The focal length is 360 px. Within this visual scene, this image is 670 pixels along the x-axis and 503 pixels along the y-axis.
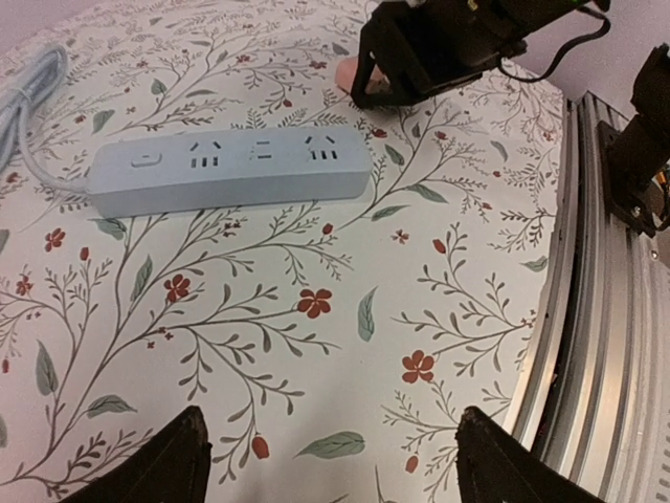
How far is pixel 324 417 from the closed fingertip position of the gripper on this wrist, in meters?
0.064

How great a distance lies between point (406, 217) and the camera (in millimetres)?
226

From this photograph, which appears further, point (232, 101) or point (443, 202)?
point (232, 101)

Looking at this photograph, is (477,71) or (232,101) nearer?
(477,71)

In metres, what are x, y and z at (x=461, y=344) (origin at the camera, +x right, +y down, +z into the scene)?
(0.070, 0.053, 0.181)

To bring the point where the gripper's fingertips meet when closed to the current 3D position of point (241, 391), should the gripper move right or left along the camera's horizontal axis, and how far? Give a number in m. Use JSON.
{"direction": "left", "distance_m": 0.042}

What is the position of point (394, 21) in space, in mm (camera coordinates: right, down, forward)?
(38, -139, 190)

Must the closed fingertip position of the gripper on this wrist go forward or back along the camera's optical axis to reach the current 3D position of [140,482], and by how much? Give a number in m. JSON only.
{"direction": "back", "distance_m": 0.038}

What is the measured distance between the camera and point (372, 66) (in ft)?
0.802

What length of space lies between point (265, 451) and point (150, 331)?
0.081 m

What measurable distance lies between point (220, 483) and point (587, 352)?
0.740 ft

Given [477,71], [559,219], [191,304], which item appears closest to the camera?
[191,304]

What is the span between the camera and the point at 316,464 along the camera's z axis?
138mm

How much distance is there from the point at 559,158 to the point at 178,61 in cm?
39.6

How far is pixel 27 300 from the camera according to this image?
15.4 centimetres

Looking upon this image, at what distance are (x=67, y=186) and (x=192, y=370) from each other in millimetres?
156

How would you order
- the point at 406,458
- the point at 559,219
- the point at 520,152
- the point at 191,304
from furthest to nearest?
1. the point at 520,152
2. the point at 559,219
3. the point at 191,304
4. the point at 406,458

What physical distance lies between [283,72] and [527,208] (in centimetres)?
24.5

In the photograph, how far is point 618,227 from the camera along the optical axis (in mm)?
262

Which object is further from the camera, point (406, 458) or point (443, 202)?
point (443, 202)

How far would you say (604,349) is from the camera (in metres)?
0.188

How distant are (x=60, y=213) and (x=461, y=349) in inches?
10.30

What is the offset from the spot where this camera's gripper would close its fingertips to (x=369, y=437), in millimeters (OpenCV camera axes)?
(17, 36, 56)

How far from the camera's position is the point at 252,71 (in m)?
0.303

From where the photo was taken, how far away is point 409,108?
0.300m

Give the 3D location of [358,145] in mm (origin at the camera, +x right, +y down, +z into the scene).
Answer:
(17, -63, 217)

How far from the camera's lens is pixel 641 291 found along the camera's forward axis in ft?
0.728
